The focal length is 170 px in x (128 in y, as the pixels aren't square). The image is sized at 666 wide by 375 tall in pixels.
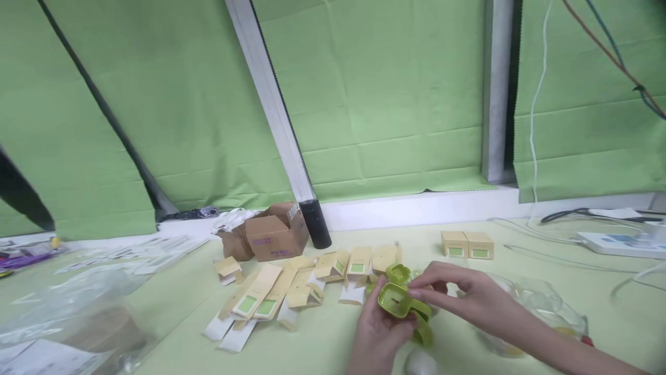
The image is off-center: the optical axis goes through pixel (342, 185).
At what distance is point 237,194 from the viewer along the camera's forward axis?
84.6cm

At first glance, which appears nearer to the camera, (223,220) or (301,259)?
(301,259)

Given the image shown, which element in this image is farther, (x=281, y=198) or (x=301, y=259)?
(x=281, y=198)

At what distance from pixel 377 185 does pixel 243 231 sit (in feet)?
1.820

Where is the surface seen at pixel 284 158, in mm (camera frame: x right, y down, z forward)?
(-241, -149, 691)

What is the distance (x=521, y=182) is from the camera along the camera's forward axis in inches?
22.32

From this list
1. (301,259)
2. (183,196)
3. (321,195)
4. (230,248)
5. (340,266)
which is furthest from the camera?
(183,196)

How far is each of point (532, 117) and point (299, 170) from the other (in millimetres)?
786

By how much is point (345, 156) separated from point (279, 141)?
27.7cm

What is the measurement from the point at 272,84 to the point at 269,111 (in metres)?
0.117

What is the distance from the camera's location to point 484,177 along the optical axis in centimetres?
65.7

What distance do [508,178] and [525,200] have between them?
0.372 feet

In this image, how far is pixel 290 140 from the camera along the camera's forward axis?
655mm

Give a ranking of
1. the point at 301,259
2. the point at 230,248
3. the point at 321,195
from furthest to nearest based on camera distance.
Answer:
the point at 321,195 > the point at 230,248 > the point at 301,259

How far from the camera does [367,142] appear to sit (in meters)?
0.652

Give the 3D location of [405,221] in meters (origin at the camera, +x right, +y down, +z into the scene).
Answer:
(0.265, 0.196, 0.696)

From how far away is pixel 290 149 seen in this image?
2.189 feet

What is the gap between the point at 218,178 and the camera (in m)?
0.814

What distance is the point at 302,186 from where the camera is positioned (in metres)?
0.722

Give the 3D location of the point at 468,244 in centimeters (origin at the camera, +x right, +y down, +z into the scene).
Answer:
(32.1, 19.8, 42.3)

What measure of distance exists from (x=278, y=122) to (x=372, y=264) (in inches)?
27.45

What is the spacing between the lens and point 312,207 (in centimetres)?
52.5
